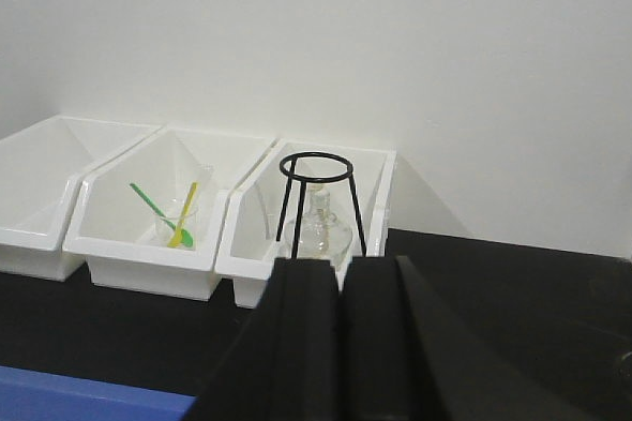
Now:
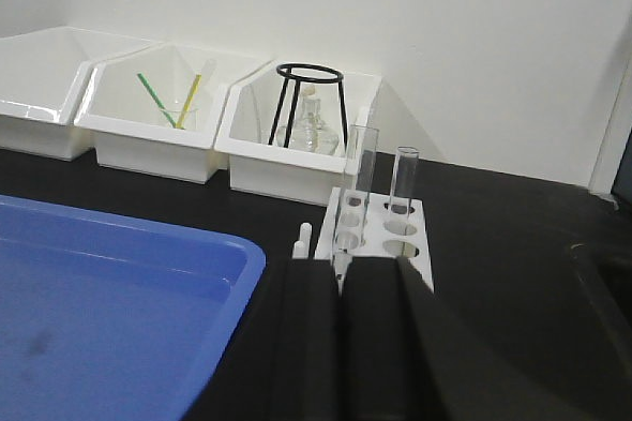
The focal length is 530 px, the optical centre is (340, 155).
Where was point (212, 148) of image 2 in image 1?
[212, 270]
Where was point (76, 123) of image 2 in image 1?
[66, 248]
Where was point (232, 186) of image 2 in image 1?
[238, 304]
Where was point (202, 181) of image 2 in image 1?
[205, 298]
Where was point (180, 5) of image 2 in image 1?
[176, 88]
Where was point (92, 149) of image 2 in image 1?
[85, 265]
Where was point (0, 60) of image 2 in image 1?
out of view
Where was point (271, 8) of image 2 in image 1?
[272, 86]
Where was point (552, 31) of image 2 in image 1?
[580, 96]
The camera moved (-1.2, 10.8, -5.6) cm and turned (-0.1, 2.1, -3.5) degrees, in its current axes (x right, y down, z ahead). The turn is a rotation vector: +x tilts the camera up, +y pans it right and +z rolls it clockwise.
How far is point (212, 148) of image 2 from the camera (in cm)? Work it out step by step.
Match in image 1: (212, 270)
Lens distortion: small
With the camera's turn undone = (212, 270) rotated by (0.1, -2.1, 3.5) degrees = (184, 261)
Shift in y = 261 - 148 = 113 px
Pixels from centre = 261 - 155 = 106 px
Depth = (focal length × move down - pixels from centre × move ahead) / shift = (530 × 10.8 - 106 × (-5.6)) / 113 = (5724 - (-593.6)) / 113 = 6317.6 / 113 = 55.9 cm
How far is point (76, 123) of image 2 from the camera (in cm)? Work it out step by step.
Match in image 1: (66, 248)
Lens distortion: small
With the camera's turn undone = (66, 248) rotated by (0.1, -2.1, 3.5) degrees = (36, 231)
Shift in y = 231 - 123 = 108 px
Pixels from centre = 231 - 155 = 76 px
Depth = (focal length × move down - pixels from centre × move ahead) / shift = (530 × 10.8 - 76 × (-5.6)) / 108 = (5724 - (-425.6)) / 108 = 6149.6 / 108 = 56.9 cm
